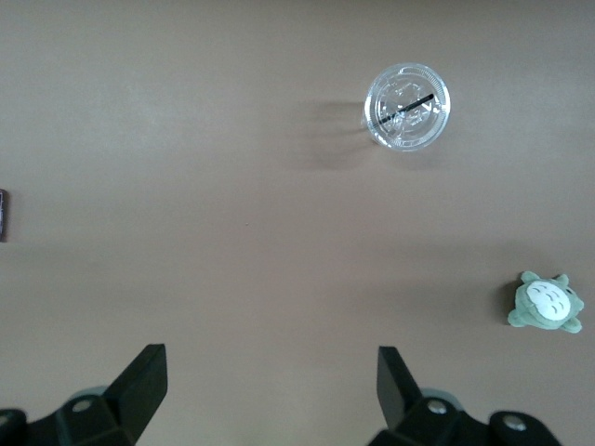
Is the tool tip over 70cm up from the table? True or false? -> false
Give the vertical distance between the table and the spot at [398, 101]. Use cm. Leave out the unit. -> 12.4
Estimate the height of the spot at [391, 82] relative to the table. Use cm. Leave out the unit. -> 13.8
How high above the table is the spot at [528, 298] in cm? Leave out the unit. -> 4.8
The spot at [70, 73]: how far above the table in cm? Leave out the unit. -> 0.0
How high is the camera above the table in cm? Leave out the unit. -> 57.0
